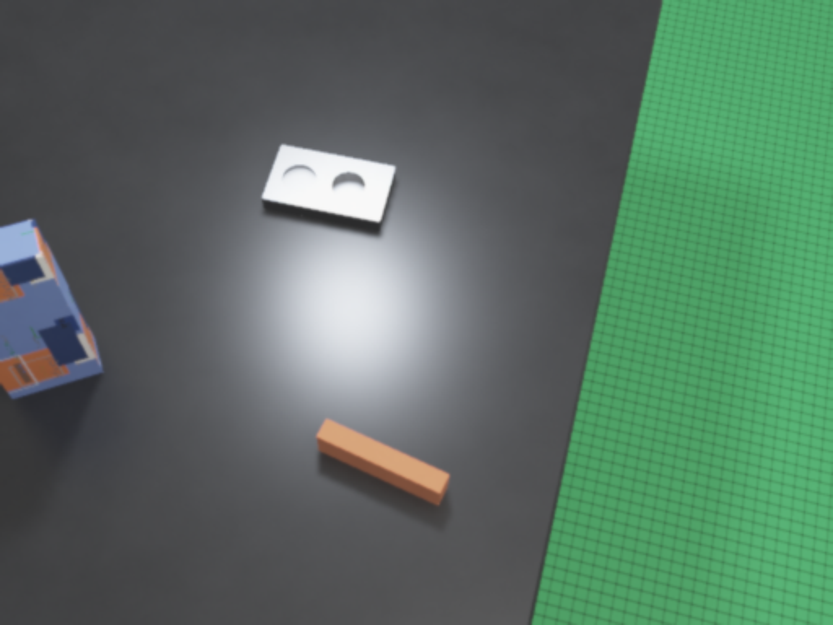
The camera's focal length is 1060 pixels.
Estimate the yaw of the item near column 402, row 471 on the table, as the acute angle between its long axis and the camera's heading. around 67°
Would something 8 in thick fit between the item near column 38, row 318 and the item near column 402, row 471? nope
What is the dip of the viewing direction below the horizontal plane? around 60°
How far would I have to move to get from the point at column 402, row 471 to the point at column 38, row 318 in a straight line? around 7 in
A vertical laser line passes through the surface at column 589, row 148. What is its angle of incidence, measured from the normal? around 0°
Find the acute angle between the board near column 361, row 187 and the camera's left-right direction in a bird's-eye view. around 12°
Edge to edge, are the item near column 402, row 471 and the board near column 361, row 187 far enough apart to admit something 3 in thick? yep
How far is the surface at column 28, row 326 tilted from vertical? around 0°
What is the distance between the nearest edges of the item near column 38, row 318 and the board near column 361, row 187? around 5 in
